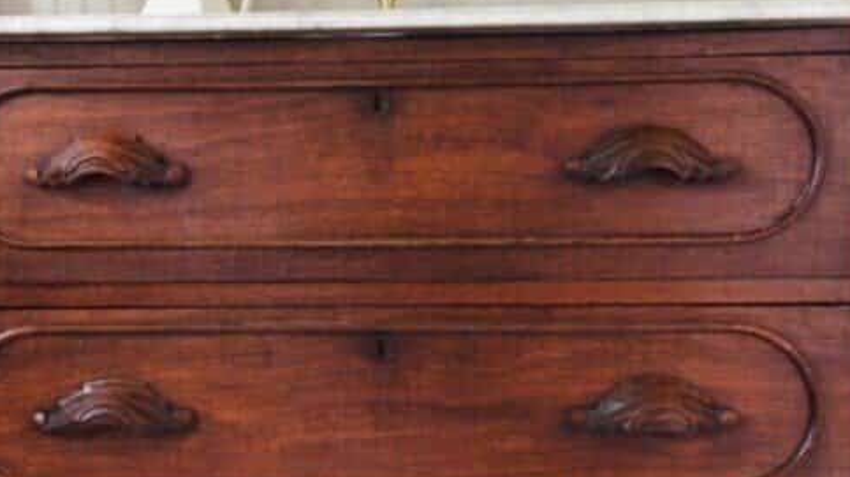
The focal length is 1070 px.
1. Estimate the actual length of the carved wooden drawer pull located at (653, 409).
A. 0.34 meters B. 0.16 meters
B
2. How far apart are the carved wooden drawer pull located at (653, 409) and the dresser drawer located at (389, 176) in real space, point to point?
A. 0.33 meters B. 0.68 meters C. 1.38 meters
A
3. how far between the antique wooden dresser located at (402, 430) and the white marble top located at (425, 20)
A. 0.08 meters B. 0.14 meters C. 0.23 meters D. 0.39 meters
D
